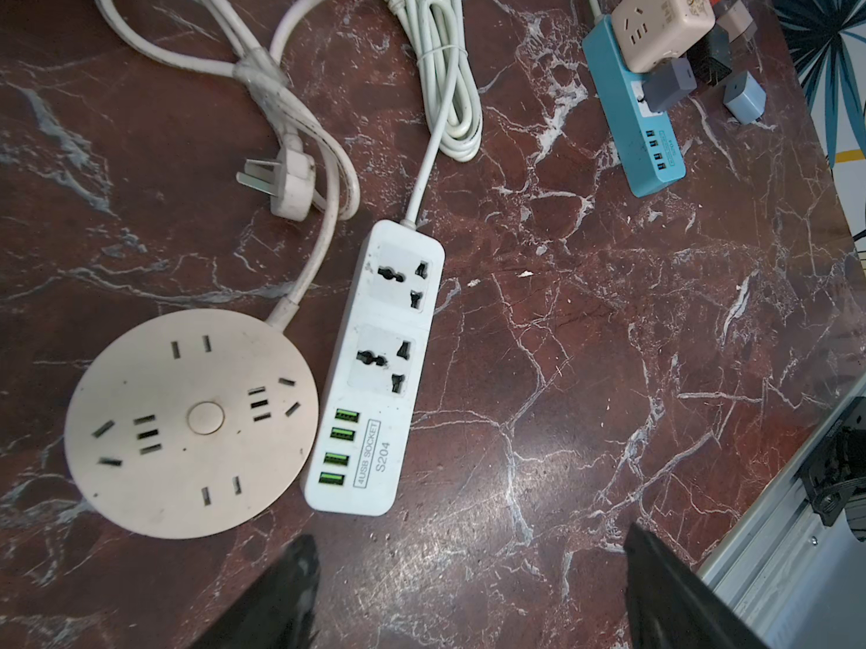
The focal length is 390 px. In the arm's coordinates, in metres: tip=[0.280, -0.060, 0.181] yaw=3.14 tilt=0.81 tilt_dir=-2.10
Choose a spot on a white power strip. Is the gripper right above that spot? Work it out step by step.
White power strip: at (352, 477)
Going straight down, the gripper lands at: (357, 476)
Gap right in the picture ≈ -0.003 m
Gap up in the picture ≈ -0.001 m
Picture right, in the arm's axes = (cos(yaw), sin(yaw)) = (cos(3.14), sin(3.14)) = (-1.000, 0.002)
Picture up, in the arm's axes = (-sin(yaw), cos(yaw)) = (-0.002, -1.000)
Move = gap right * picture right + gap up * picture up = -0.003 * (-1.000, 0.002) + (-0.001) * (-0.002, -1.000) = (0.003, 0.001) m
Goal = tip + move = (0.280, -0.060) + (0.003, 0.001) = (0.283, -0.059) m
Distance to move = sqrt(0.003^2 + 0.001^2) = 0.003 m
Lined up (within 0.02 m)? 0.003 < 0.02, so yes
